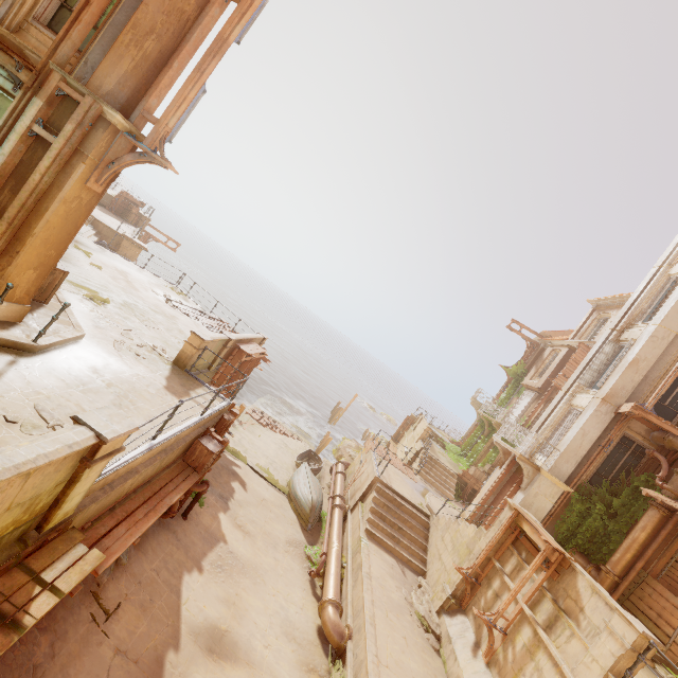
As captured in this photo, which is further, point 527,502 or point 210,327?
point 210,327

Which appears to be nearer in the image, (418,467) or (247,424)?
(418,467)

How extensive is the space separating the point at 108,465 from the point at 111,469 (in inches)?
14.1

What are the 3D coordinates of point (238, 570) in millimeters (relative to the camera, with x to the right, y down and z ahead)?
(-2838, 6561, 9609)

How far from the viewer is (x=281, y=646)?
8.31 meters

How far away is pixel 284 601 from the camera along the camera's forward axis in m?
9.92

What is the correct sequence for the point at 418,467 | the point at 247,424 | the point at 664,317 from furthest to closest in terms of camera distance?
1. the point at 247,424
2. the point at 418,467
3. the point at 664,317

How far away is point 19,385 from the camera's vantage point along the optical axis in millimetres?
5672

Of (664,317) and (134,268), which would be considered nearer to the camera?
(664,317)

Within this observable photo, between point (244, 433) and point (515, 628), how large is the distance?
15915 mm

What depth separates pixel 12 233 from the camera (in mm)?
6098

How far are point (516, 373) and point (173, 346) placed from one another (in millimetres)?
28440

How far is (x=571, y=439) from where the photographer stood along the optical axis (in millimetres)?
14367

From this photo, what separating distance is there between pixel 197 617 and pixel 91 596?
2.46 meters

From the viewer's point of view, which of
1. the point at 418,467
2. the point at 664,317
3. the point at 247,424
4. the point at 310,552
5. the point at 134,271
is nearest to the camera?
the point at 310,552

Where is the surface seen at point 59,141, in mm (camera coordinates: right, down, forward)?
(-4876, -3451, 5922)

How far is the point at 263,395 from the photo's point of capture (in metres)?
39.7

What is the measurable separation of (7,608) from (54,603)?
1.35 ft

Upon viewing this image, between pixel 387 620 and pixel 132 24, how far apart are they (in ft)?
49.1

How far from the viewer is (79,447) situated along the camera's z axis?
378 centimetres

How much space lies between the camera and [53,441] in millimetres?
3590

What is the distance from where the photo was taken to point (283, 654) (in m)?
8.14

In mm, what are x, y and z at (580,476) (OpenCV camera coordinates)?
(9798, 5577, 13781)
